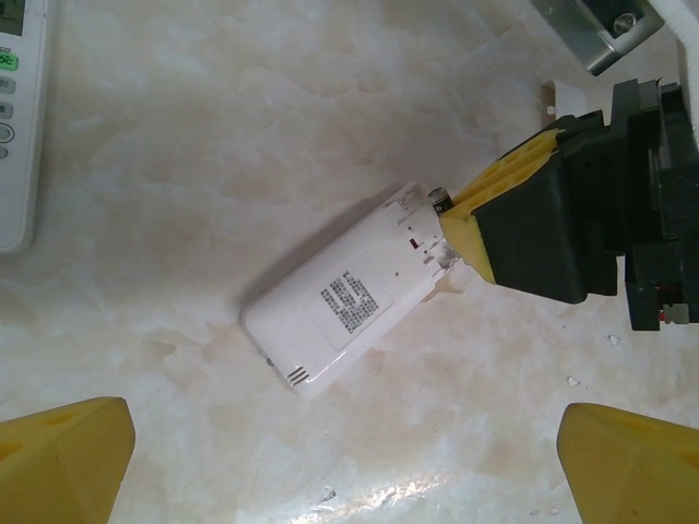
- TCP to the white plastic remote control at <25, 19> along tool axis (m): 0.131
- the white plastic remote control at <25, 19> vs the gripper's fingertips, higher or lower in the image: higher
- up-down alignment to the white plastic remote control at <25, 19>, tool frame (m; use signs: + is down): -0.086
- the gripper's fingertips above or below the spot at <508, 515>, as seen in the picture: above
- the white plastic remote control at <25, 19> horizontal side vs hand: left
